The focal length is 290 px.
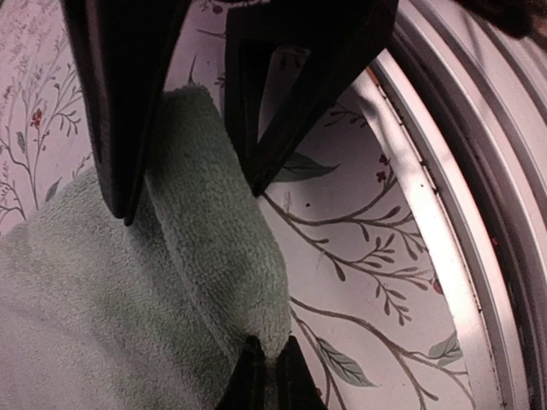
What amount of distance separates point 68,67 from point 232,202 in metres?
0.18

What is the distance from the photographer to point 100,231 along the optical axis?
108mm

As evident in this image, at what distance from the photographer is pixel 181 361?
0.09 meters

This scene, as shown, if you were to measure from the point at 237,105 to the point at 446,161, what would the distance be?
97mm

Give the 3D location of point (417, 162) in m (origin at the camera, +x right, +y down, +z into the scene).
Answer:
(0.067, -0.018, 0.122)

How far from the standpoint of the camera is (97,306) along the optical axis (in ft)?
0.32

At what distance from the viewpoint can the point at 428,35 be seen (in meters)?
0.11

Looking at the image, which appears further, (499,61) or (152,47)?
(499,61)

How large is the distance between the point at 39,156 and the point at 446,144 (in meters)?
0.23

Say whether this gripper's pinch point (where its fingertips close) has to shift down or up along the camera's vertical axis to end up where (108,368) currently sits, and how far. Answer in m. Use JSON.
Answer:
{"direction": "down", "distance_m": 0.017}

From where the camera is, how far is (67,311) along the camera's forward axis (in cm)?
9.8

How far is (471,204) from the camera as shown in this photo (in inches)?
4.41

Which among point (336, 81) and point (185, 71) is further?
point (185, 71)

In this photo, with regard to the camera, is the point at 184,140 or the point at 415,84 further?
the point at 415,84

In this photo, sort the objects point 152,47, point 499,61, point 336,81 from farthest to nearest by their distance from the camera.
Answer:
point 499,61, point 336,81, point 152,47

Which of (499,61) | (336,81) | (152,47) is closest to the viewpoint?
(152,47)

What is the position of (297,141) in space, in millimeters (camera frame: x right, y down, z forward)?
(9, -19, 93)

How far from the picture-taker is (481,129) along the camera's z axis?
0.333ft

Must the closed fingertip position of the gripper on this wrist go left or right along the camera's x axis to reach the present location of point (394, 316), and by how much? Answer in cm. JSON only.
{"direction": "right", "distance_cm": 4.5}

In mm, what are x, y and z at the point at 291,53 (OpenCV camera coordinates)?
(9, -68, 122)

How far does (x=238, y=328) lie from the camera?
8.4 centimetres

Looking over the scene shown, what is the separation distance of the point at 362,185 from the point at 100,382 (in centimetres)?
13.6

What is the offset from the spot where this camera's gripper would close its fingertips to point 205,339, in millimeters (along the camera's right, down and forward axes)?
(-24, -2, 1)

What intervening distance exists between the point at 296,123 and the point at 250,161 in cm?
2.2

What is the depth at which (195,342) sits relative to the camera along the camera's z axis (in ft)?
0.31

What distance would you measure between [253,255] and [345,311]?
4.3cm

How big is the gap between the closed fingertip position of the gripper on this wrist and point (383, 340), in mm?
41
